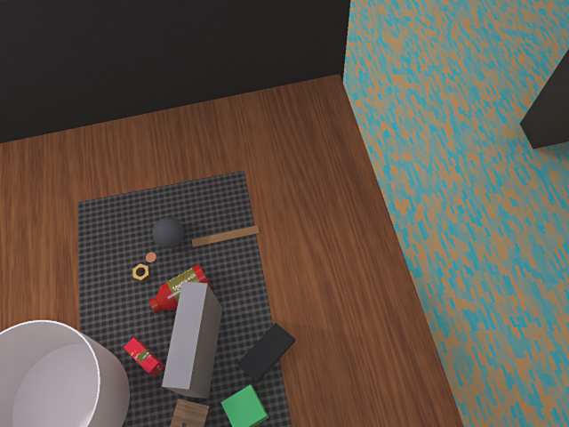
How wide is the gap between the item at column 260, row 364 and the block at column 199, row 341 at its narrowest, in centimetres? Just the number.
5
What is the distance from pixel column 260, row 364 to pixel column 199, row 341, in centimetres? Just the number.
16
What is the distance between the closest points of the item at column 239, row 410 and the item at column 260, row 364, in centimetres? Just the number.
1
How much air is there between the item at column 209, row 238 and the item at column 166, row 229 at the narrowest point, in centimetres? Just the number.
2
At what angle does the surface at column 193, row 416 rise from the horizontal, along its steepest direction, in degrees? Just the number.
0
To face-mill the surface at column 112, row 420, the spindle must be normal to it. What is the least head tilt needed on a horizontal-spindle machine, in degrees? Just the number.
3
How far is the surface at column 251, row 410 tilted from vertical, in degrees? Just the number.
90
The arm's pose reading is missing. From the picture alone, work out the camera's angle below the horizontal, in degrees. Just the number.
64
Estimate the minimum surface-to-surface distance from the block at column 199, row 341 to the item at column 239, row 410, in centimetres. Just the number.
4
